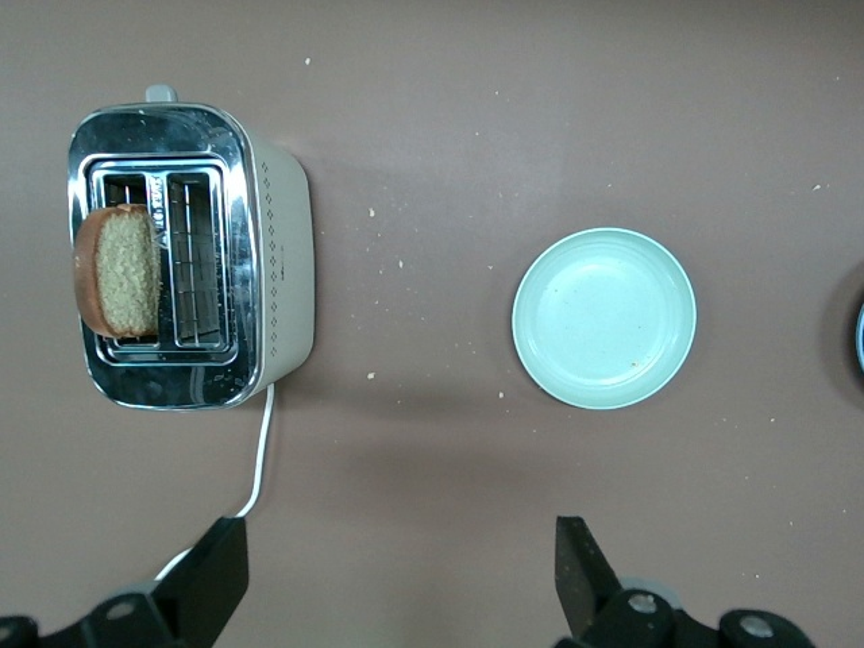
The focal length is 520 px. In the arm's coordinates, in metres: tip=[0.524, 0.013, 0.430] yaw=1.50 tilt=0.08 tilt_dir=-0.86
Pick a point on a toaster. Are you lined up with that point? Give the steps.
Toaster: pixel (223, 195)
Going straight down, the gripper lands at: (449, 329)
Gap right in the image: about -0.168 m
Gap up in the image: about 0.134 m
Image right, in the arm's axes = (cos(yaw), sin(yaw)) = (cos(1.50), sin(1.50)) = (0.071, 0.997)
Image up, in the arm's axes = (-sin(yaw), cos(yaw)) = (-0.997, 0.071)
Move = gap right * image right + gap up * image up = -0.168 * (0.071, 0.997) + 0.134 * (-0.997, 0.071) = (-0.146, -0.158) m
Goal = tip + move = (0.524, 0.013) + (-0.146, -0.158) = (0.378, -0.145) m
Length of the move = sqrt((-0.146)^2 + (-0.158)^2) = 0.215 m
Lined up (within 0.02 m)? 0.215 >= 0.02, so no
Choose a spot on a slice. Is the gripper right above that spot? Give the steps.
Slice: pixel (115, 242)
Going straight down, the gripper lands at: (449, 329)
Gap right in the image: about -0.244 m
Gap up in the image: about 0.100 m
Image right, in the arm's axes = (cos(yaw), sin(yaw)) = (cos(1.50), sin(1.50)) = (0.071, 0.997)
Image up, in the arm's axes = (-sin(yaw), cos(yaw)) = (-0.997, 0.071)
Move = gap right * image right + gap up * image up = -0.244 * (0.071, 0.997) + 0.100 * (-0.997, 0.071) = (-0.117, -0.236) m
Goal = tip + move = (0.524, 0.013) + (-0.117, -0.236) = (0.407, -0.223) m
Length of the move = sqrt((-0.117)^2 + (-0.236)^2) = 0.263 m
Lined up (within 0.02 m)? 0.263 >= 0.02, so no
